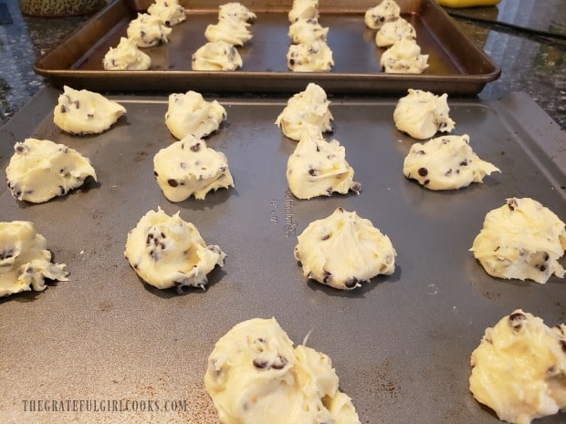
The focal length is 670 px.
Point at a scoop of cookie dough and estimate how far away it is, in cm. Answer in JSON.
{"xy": [344, 251], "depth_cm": 29.8}
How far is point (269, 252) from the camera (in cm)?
31.4
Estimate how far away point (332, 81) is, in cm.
39.8
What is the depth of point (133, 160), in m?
0.367
